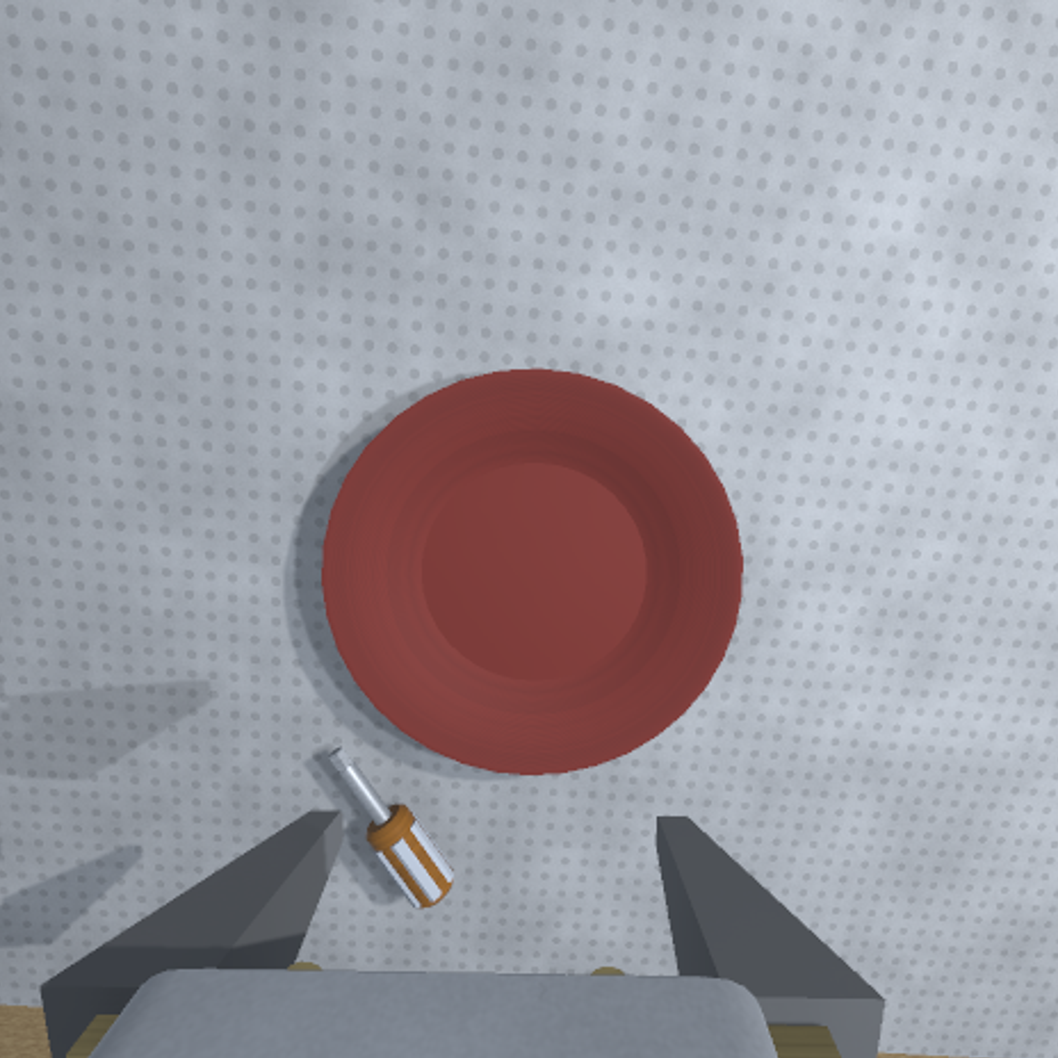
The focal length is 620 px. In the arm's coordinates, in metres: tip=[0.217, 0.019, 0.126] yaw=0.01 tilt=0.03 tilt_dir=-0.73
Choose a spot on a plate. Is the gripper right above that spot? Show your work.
Plate: pixel (532, 571)
Where the gripper would land: (525, 576)
Error right in the image ≈ 0.003 m
Error up in the image ≈ 0.003 m
Image right, in the arm's axes = (cos(yaw), sin(yaw)) = (cos(0.01), sin(0.01)) = (1.000, 0.010)
Image up, in the arm's axes = (-sin(yaw), cos(yaw)) = (-0.010, 1.000)
Move = error right × image right + error up × image up = 0.003 × (1.000, 0.010) + 0.003 × (-0.010, 1.000) = (0.003, 0.003) m
Goal = tip + move = (0.217, 0.019) + (0.003, 0.003) = (0.220, 0.022) m
Distance to move = √(0.003² + 0.003²) = 0.004 m
Lined up (within 0.02 m)? 0.004 < 0.02, so yes
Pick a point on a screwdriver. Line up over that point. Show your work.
Screwdriver: pixel (400, 840)
Where the gripper would land: (525, 576)
Error right in the image ≈ -0.065 m
Error up in the image ≈ -0.139 m
Image right, in the arm's axes = (cos(yaw), sin(yaw)) = (cos(0.01), sin(0.01)) = (1.000, 0.010)
Image up, in the arm's axes = (-sin(yaw), cos(yaw)) = (-0.010, 1.000)
Move = error right × image right + error up × image up = -0.065 × (1.000, 0.010) + (-0.139) × (-0.010, 1.000) = (-0.064, -0.140) m
Goal = tip + move = (0.217, 0.019) + (-0.064, -0.140) = (0.153, -0.121) m
Distance to move = √((-0.064)² + (-0.140)²) = 0.154 m
Lined up to begin with (within 0.02 m)? 0.154 ≥ 0.02, so no
